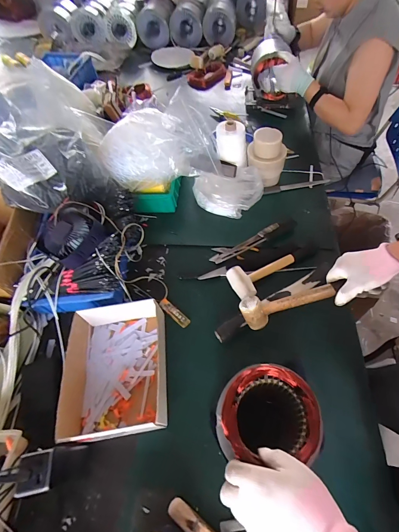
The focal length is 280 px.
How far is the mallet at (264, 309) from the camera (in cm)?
54.0
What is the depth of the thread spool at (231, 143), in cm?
82.1
